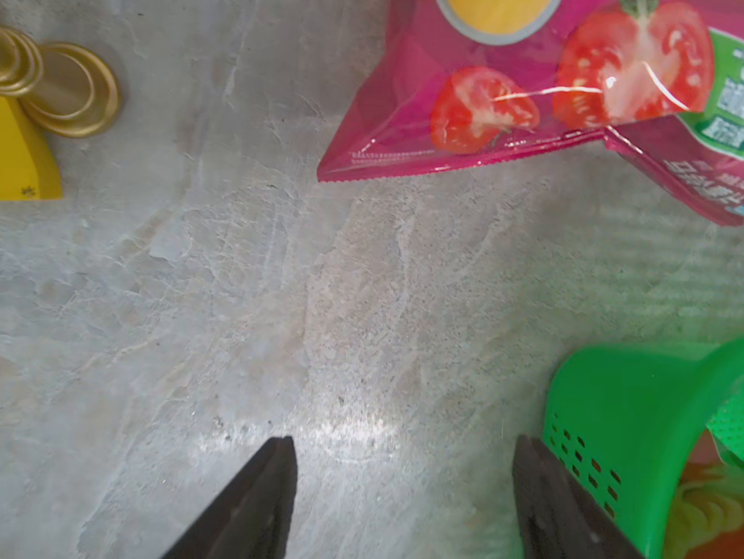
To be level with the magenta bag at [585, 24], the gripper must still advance 7 centimeters.
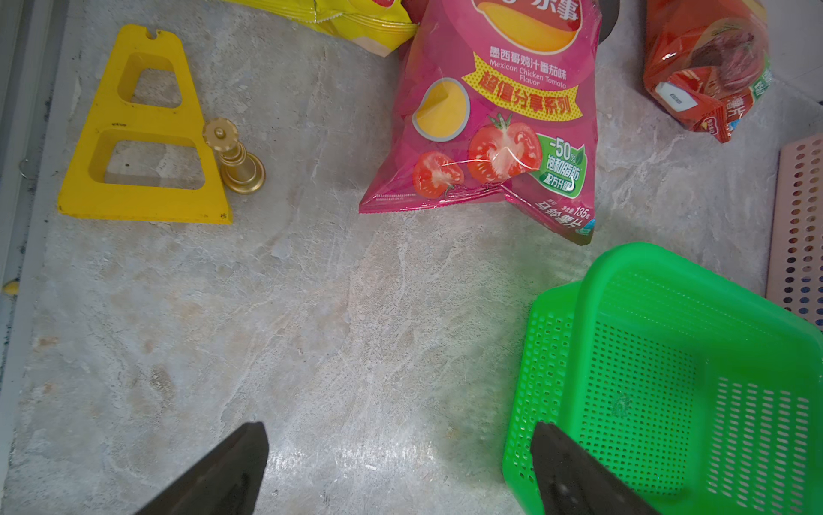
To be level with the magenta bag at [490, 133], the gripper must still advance 15 centimeters.
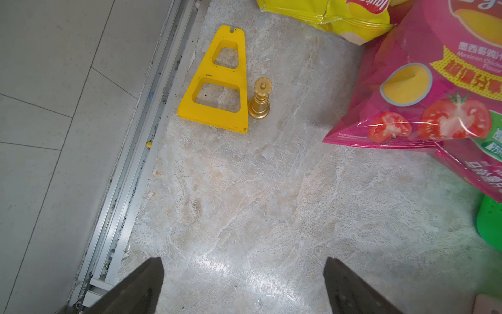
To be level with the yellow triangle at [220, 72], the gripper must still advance 20 centimeters.
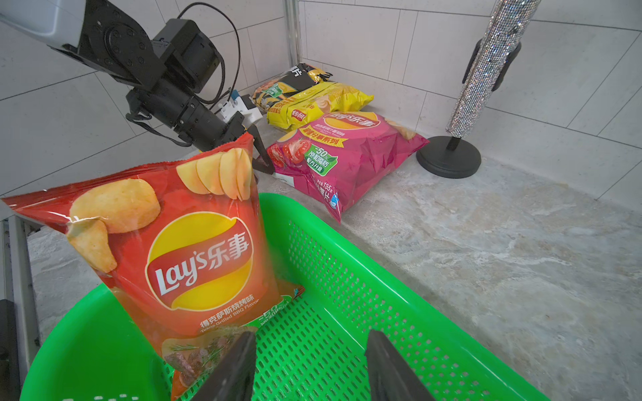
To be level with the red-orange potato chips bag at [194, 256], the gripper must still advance 9 centimeters.
